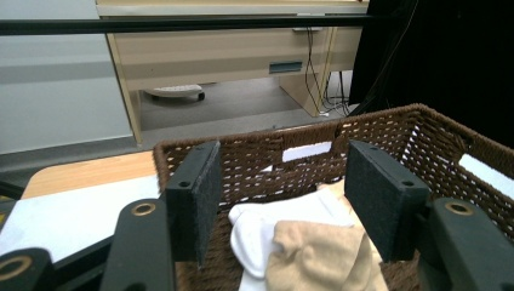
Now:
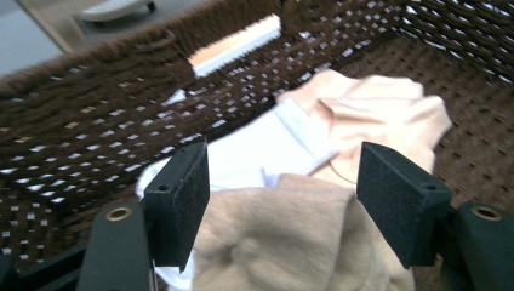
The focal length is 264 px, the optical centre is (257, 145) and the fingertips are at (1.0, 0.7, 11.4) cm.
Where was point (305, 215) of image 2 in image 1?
[342, 236]
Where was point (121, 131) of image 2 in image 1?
[234, 178]
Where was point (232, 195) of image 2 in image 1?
[302, 223]
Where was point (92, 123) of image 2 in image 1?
[224, 169]
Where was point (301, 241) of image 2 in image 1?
[338, 249]
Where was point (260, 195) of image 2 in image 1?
[318, 225]
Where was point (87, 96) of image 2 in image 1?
[232, 155]
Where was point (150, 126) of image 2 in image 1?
[248, 180]
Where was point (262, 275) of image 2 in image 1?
[312, 268]
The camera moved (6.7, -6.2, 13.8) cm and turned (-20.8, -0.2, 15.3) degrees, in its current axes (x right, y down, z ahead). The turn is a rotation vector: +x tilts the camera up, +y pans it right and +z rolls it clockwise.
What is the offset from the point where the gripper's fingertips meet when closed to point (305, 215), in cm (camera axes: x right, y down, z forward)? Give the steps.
Same point in image 1: (342, 236)
Lens distortion: small
Without the rotation = (342, 236) rotated by (20.8, 0.2, -15.3) degrees = (347, 114)
Shift in y = 114 - 215 = -101 px
Pixels from centre = 114 - 145 = -31 px
Depth = (focal length × move down - pixels from centre × move ahead) / shift = (264 × (-6.2) - (-31) × 13.8) / (-101) = (-1636.8 - (-427.8)) / (-101) = -1209 / (-101) = 12.0 cm
Right of the camera = (x - centre x) × depth / focal length = (305 - 257) × 12.0 / 264 = 2.2 cm
Down from the camera = (y - centre y) × depth / focal length = (215 - 145) × 12.0 / 264 = 3.2 cm
Offset = (right, down, depth) - fingertips = (2.2, 3.2, 12.0) - (1.0, 0.7, 11.4) = (1.2, 2.5, 0.6) cm
Between the fingers? no
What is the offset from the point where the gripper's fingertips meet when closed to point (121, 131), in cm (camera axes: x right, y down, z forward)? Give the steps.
Same point in image 1: (234, 178)
Lens distortion: small
Without the rotation = (234, 178) rotated by (20.8, 0.2, -15.3) degrees = (231, 87)
Shift in x = 231 - 121 = 110 px
Pixels from centre = 231 - 257 = -26 px
Depth = (focal length × move right - pixels from centre × move ahead) / shift = (264 × 6.7 - (-26) × 13.8) / 110 = (1768.8 - (-358.8)) / 110 = 2127.6 / 110 = 19.3 cm
Right of the camera = (x - centre x) × depth / focal length = (121 - 257) × 19.3 / 264 = -9.9 cm
Down from the camera = (y - centre y) × depth / focal length = (131 - 145) × 19.3 / 264 = -1.0 cm
Offset = (right, down, depth) - fingertips = (-9.9, -1.0, 19.3) - (1.0, 0.7, 11.4) = (-10.9, -1.7, 7.9) cm
Between the fingers? no
